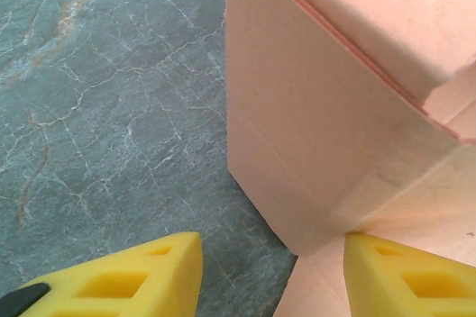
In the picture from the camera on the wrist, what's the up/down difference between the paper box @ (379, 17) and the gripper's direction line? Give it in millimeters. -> I'd say 63 millimetres up.
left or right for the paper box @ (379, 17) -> Pretty sure it's right.
